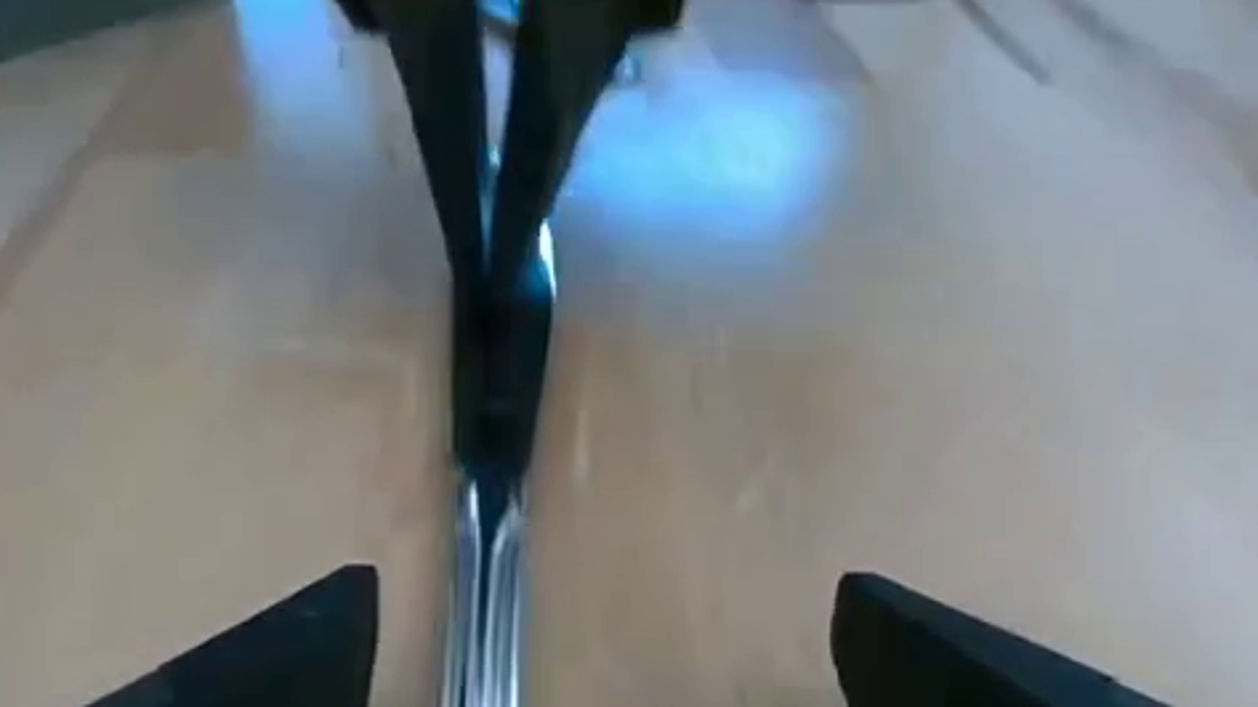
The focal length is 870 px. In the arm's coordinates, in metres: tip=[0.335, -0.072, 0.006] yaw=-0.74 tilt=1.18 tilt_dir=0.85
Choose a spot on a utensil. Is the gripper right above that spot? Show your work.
Utensil: pixel (480, 679)
Spot straight below the gripper: (604, 700)
Gap right in the picture: about -0.018 m
Gap up in the picture: about 0.002 m
Picture right, in the arm's axes = (cos(yaw), sin(yaw)) = (cos(-0.74), sin(-0.74)) = (0.738, -0.674)
Picture up, in the arm's axes = (-sin(yaw), cos(yaw)) = (0.674, 0.738)
Move = gap right * picture right + gap up * picture up = -0.018 * (0.738, -0.674) + 0.002 * (0.674, 0.738) = (-0.012, 0.014) m
New position = tip + move = (0.335, -0.072) + (-0.012, 0.014) = (0.323, -0.058) m
Distance to move = sqrt((-0.012)^2 + 0.014^2) = 0.018 m
Lined up (within 0.02 m)? 0.018 < 0.02, so yes
